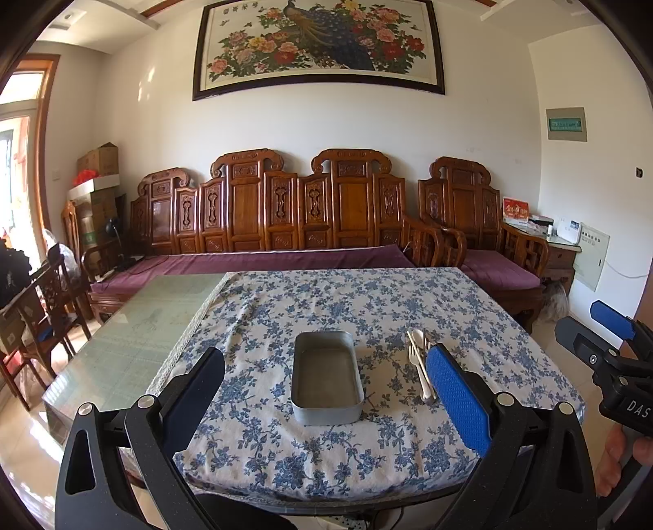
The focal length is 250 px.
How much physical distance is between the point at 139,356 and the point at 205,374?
0.621 metres

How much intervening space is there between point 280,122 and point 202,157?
0.611 m

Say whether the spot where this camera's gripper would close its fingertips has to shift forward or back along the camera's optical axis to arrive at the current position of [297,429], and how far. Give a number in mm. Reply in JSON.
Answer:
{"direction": "forward", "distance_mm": 239}

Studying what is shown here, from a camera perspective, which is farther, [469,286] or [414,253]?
[414,253]

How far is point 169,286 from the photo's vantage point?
2.844ft

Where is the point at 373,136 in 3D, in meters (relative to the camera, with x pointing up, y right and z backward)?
(0.937, 0.315, -1.460)

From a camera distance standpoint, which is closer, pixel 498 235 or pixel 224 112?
pixel 224 112

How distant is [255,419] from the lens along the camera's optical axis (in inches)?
15.11

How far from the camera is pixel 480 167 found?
1465 mm

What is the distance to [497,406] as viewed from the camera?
0.203 ft

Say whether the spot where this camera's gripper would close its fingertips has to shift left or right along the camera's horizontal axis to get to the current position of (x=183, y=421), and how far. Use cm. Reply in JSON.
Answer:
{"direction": "left", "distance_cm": 5.1}

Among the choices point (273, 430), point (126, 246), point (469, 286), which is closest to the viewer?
point (273, 430)

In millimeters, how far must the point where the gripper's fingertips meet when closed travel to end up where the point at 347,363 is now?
424

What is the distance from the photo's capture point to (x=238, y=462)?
0.299 m

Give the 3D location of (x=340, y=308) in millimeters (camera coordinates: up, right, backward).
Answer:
(-92, 42, -730)

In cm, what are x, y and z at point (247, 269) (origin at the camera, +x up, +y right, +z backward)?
(4.1, -42.4, -131.0)

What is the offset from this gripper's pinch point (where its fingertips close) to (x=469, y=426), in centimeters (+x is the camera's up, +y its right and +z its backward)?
(-1.8, 5.1, 6.4)

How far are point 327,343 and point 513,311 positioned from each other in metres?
1.189

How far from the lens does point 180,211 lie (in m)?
1.562

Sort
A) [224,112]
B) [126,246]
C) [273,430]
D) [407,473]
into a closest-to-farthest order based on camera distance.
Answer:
[407,473] < [273,430] < [224,112] < [126,246]

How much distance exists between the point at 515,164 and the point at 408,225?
1190 mm

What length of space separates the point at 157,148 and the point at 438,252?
205.8 centimetres

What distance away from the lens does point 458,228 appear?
1.568 metres

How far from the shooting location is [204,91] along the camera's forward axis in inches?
50.10

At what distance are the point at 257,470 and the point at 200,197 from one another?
5.604 ft

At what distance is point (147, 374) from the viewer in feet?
1.475

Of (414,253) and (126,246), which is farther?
(126,246)
